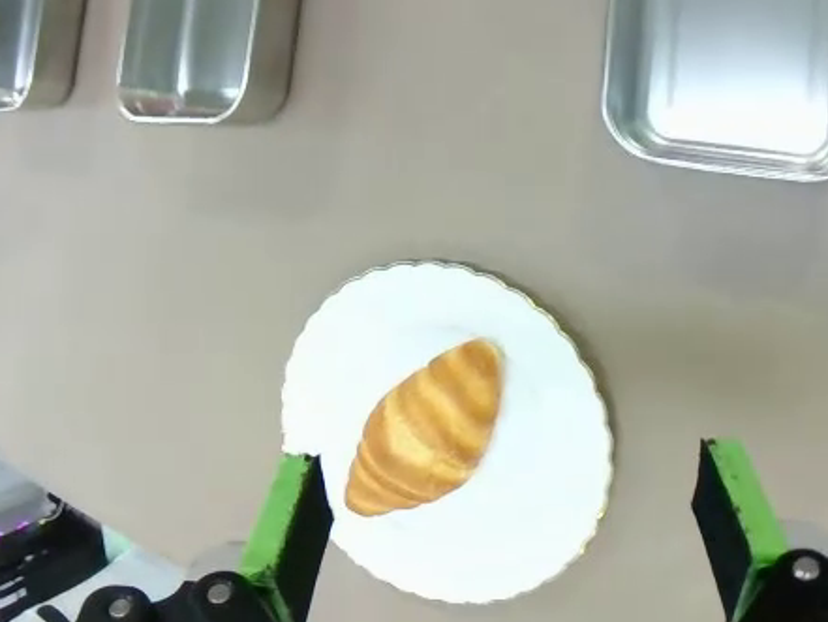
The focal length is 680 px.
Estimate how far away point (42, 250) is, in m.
0.56
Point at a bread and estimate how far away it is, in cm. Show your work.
Position in the image: (425, 429)
Opposite edges: (388, 392), (470, 475)
Span in pixels = √((470 - 388)² + (475 - 392)²) = 117 px
True span ≈ 6.8 cm
Depth = focal length · true span / span in pixels = 680 · 6.8 / 117 = 39.5 cm
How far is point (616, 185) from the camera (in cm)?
36.4
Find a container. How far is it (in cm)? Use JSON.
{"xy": [738, 21], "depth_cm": 32.8}
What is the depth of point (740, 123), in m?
0.34
